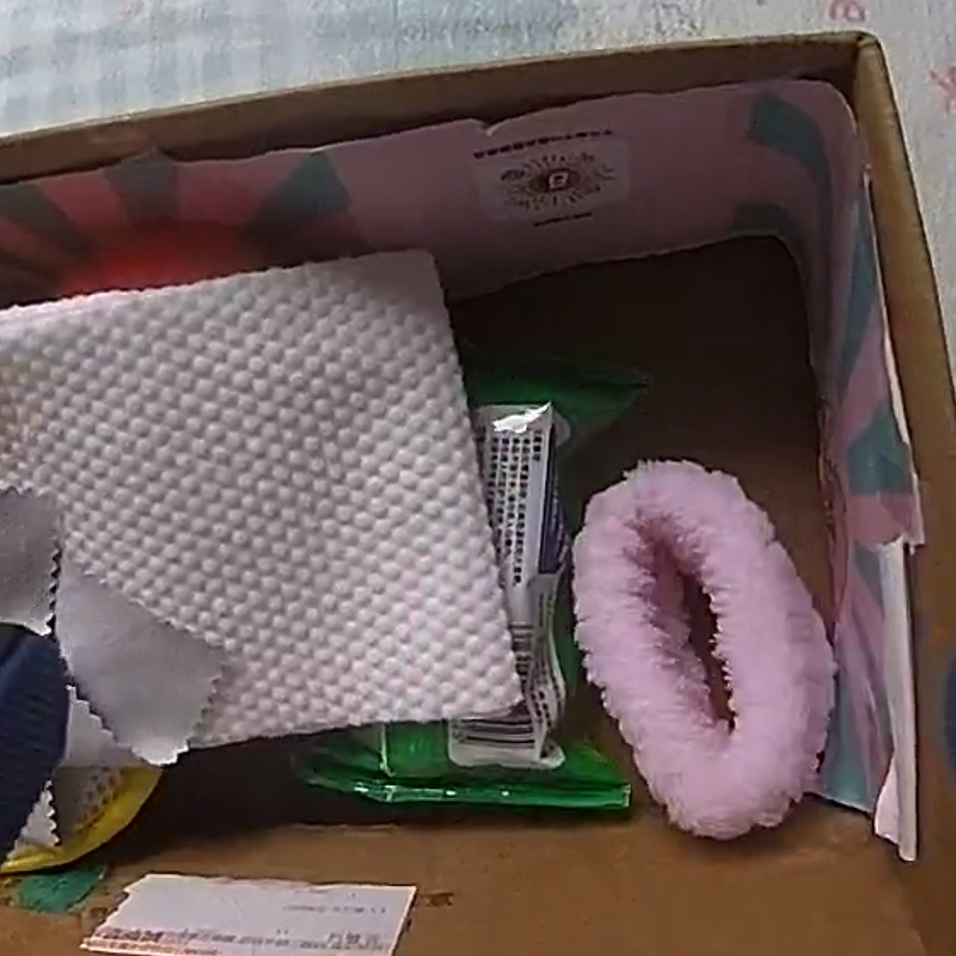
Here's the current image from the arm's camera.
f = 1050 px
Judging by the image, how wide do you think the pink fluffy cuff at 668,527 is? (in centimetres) I'd say 4.6 centimetres.
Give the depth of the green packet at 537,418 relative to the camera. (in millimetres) I'd say 220 millimetres.
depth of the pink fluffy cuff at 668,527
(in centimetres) Close to 20.9 centimetres.
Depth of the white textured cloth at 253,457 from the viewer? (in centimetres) 20.3 centimetres from the camera.
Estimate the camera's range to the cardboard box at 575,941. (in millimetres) 173 millimetres.
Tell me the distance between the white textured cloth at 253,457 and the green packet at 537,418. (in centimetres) approx 6.0 centimetres
